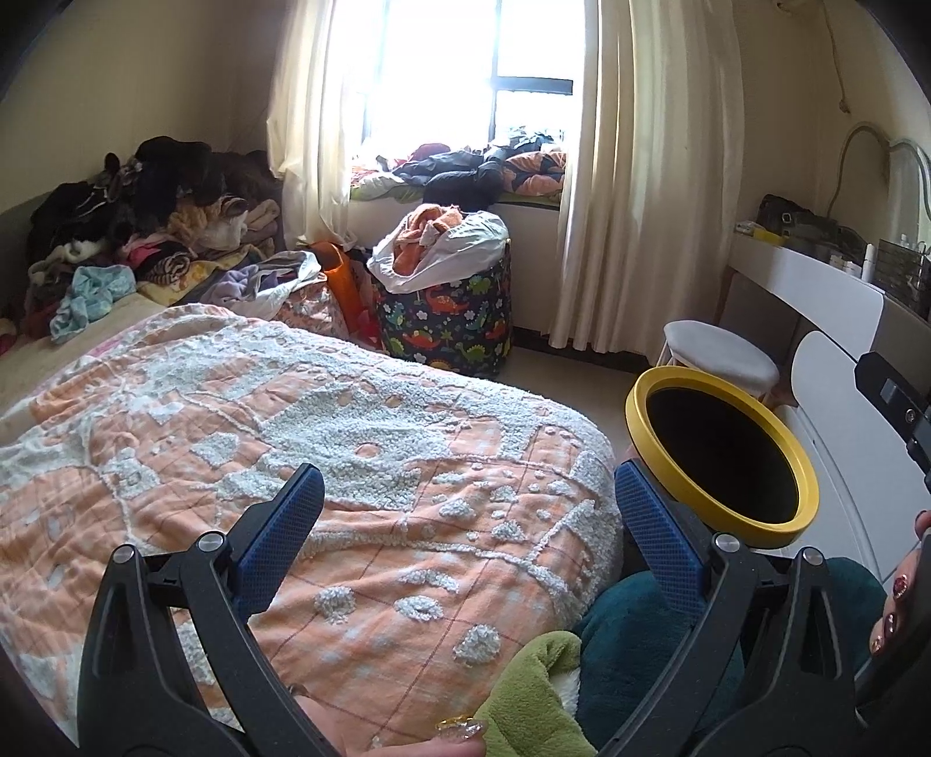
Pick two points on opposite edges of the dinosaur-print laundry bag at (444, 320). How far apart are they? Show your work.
Actual size ≈ 50.0 cm
Edge pixels: (382, 334), (511, 307)
Size in pixels = sqrt((511 - 382)^2 + (334 - 307)^2) = 132 px
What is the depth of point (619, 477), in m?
0.105
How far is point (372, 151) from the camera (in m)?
1.800
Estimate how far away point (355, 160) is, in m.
1.634
